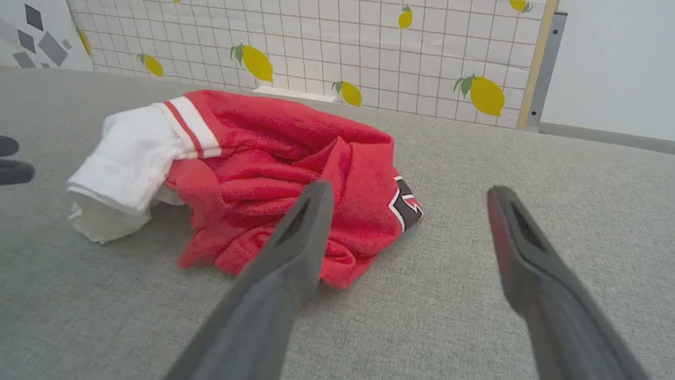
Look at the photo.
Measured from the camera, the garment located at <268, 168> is 239 millimetres away.
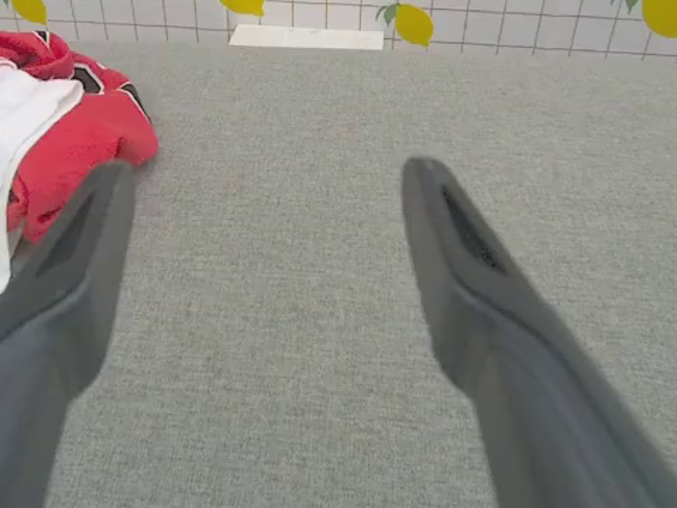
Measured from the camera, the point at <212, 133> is 374 millimetres away.
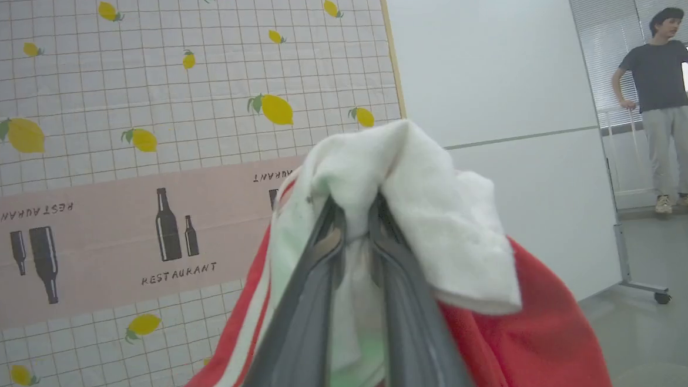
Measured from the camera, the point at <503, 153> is 1168 millimetres away.
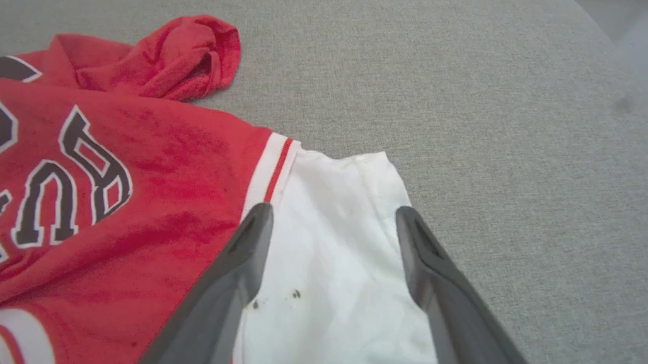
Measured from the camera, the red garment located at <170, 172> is 175 millimetres away.
